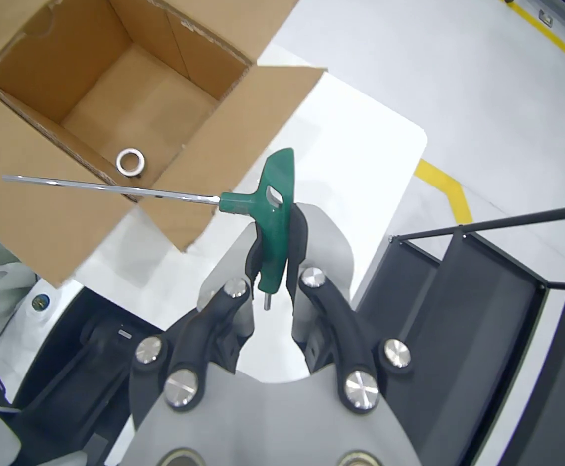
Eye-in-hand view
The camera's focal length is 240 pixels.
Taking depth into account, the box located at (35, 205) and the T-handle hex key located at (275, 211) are 0.295 m apart.
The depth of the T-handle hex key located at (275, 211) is 0.120 m.
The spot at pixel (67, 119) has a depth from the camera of 0.407 m.
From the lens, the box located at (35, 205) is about 0.239 m away.
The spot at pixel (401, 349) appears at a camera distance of 0.067 m.
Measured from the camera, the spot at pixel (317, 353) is 0.080 m away.
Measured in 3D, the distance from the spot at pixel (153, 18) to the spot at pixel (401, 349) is 0.490 m.
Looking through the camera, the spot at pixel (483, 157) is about 1.232 m away.
